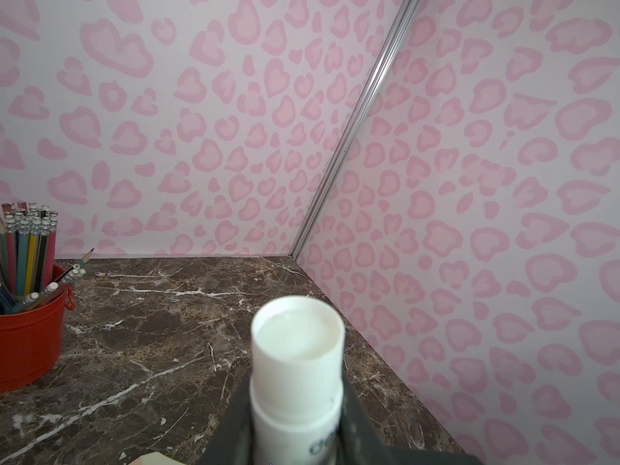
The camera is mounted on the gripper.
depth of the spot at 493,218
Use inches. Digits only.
23.7
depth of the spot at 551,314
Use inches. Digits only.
21.1
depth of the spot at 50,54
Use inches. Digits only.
14.4
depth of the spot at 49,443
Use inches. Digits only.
10.5
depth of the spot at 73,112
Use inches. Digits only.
16.1
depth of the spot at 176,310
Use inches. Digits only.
19.5
